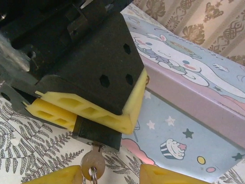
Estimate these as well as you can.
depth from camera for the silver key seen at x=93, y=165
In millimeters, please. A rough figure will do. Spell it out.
ninety-nine millimetres
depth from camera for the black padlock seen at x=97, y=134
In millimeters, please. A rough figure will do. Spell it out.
one hundred millimetres
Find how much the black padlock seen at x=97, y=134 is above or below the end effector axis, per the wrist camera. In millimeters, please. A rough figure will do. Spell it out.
up by fifteen millimetres
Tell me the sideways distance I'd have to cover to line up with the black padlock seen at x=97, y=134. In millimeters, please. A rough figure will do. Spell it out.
left by eight millimetres
